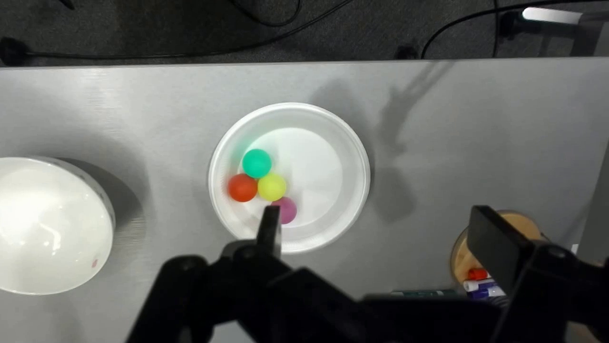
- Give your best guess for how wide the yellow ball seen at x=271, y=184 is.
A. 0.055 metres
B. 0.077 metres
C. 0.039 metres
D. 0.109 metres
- C
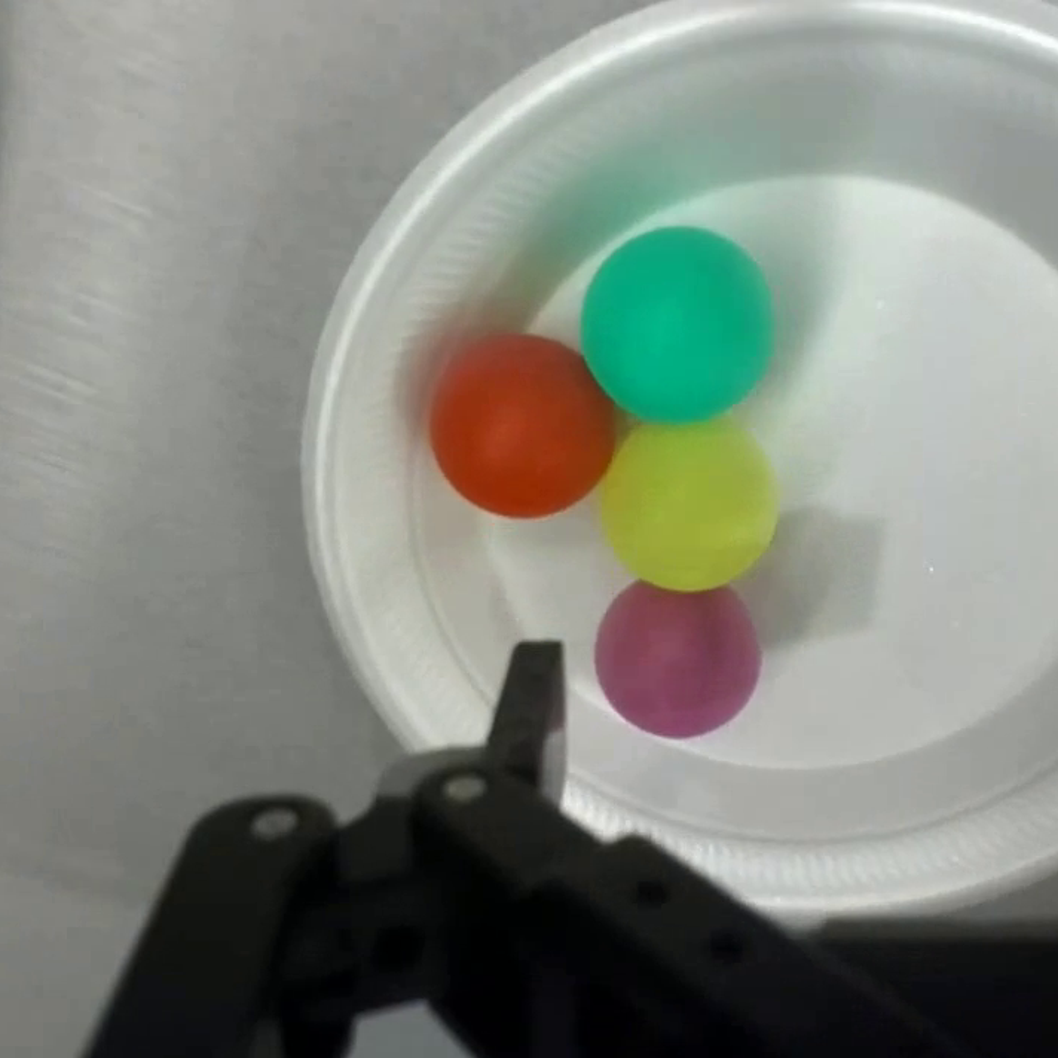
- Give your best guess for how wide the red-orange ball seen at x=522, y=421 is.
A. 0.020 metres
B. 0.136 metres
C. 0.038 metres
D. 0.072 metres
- C
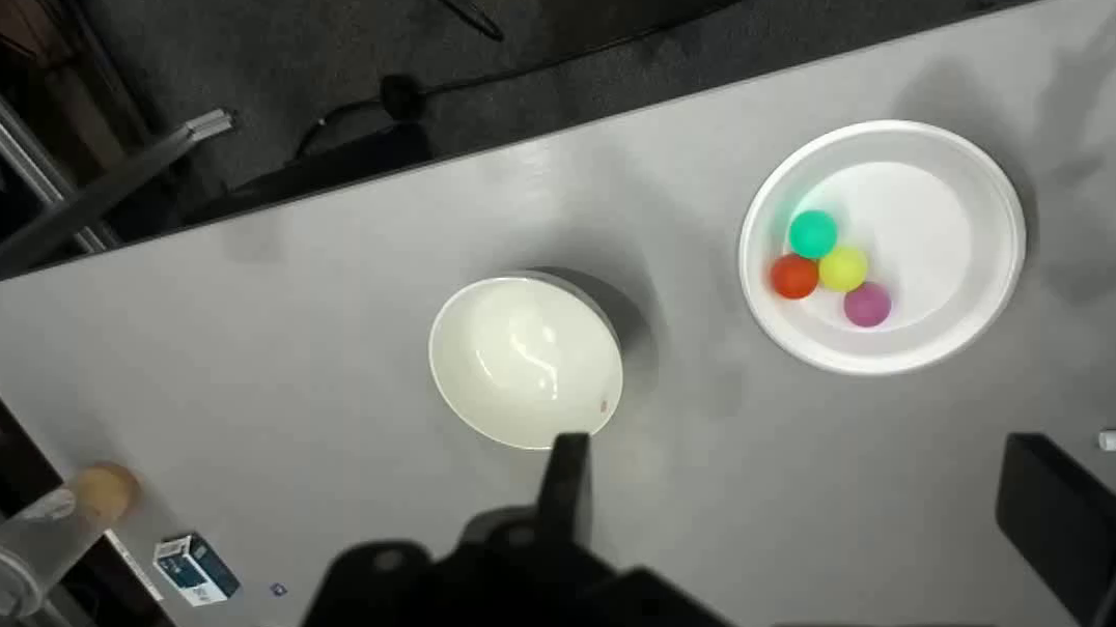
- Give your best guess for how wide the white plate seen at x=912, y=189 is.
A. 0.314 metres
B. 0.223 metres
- B
